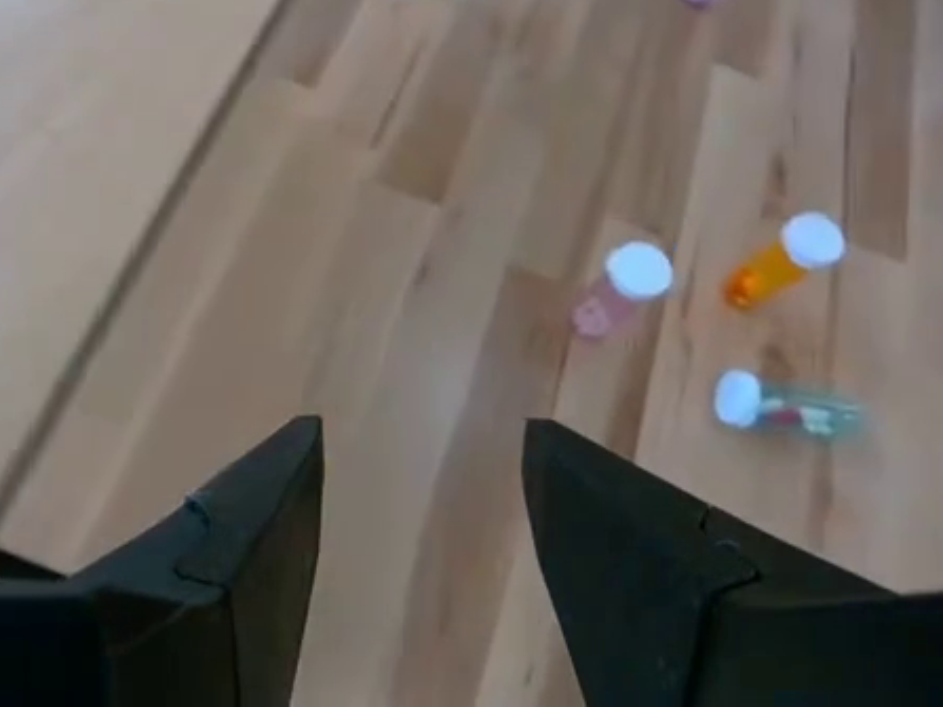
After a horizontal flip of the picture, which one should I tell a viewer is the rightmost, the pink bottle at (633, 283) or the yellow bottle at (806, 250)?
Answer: the pink bottle
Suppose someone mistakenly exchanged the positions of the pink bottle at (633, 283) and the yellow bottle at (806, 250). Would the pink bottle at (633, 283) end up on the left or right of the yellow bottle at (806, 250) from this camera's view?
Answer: right
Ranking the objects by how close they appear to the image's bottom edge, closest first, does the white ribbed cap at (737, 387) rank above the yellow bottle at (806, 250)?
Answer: yes
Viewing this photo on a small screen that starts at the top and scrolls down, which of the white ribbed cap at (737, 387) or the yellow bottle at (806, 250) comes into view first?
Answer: the yellow bottle
